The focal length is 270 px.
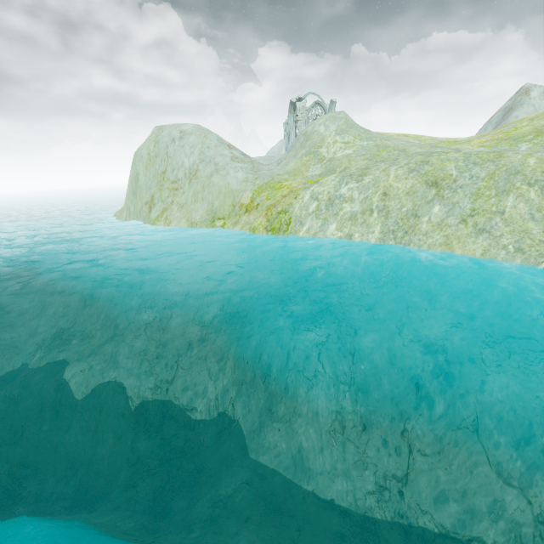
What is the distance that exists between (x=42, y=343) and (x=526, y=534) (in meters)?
25.0

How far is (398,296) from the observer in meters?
11.0

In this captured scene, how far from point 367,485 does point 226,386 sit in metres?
6.60

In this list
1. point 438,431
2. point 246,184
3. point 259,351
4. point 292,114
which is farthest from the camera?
point 292,114

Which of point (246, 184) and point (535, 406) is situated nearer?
point (535, 406)

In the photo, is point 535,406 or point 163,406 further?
point 163,406

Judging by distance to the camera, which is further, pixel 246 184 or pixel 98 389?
pixel 246 184

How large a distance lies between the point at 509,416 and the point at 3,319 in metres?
31.3

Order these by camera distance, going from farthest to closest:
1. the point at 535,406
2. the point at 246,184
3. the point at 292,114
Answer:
the point at 292,114 > the point at 246,184 > the point at 535,406

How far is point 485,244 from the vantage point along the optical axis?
1052 cm

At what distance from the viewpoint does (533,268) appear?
9242 millimetres

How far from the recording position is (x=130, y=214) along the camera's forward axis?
26359 mm

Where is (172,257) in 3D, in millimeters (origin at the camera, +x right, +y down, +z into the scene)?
(-6798, -1021, 18672)

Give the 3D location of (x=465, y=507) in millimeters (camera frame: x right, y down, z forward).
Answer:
(5496, 6680, 7730)

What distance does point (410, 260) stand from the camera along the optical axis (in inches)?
467

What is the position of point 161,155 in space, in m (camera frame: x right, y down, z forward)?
(-10.07, -10.69, 24.88)

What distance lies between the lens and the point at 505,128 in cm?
2092

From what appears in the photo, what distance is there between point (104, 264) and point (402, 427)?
2177 cm

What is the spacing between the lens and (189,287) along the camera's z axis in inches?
669

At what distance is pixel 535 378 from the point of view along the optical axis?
299 inches

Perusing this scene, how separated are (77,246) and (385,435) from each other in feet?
101

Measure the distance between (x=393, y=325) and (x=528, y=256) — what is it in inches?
203

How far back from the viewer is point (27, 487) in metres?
12.1
